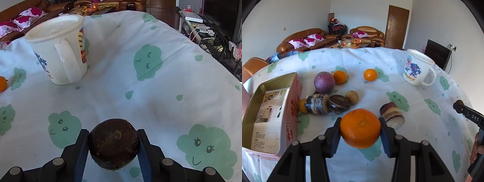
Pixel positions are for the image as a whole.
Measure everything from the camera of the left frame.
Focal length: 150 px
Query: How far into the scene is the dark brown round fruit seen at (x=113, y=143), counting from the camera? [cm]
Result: 10.1 cm
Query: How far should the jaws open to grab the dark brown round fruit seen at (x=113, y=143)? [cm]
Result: 4.0 cm
